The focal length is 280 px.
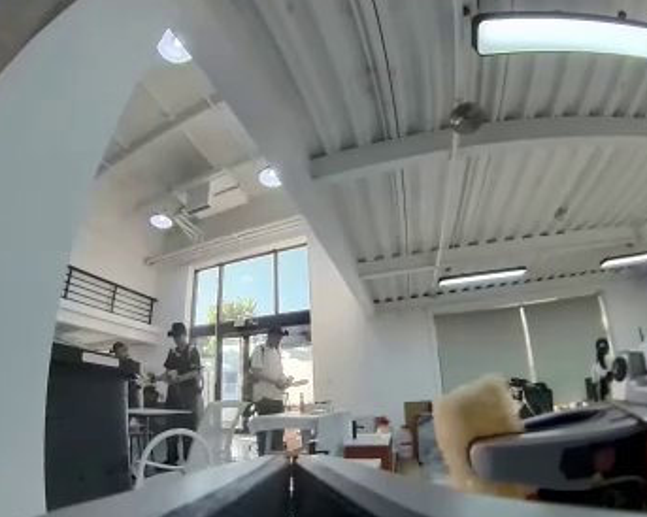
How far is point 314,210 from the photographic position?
2.429m

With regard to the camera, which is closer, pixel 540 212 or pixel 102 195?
pixel 540 212

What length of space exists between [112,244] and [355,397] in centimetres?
668.3

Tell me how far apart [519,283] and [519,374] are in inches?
66.90

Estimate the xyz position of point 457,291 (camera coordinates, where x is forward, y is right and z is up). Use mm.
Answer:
(5200, 2566, -570)

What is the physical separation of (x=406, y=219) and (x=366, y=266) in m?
1.046

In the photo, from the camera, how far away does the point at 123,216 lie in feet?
20.659

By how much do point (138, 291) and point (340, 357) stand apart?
18.423 feet

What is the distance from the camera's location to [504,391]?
15.7 cm

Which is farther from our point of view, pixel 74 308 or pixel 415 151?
pixel 74 308

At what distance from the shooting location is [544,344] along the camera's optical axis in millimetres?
4380

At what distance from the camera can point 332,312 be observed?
550.3 cm

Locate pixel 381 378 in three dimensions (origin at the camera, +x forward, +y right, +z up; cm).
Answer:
(479.3, 110.5, -213.8)

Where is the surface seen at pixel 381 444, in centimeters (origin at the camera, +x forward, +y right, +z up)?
(218.6, 57.3, -164.2)

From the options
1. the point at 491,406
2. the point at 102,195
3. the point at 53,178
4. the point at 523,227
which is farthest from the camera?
the point at 102,195

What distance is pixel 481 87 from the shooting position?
1649mm

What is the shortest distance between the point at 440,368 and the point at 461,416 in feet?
17.273

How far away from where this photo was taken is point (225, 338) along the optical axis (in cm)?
618.3

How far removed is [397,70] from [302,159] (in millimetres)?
844

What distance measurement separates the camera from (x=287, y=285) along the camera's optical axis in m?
6.216

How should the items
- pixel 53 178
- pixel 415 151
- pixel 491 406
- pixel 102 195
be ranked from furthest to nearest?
pixel 102 195 → pixel 415 151 → pixel 53 178 → pixel 491 406

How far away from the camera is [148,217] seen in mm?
6747
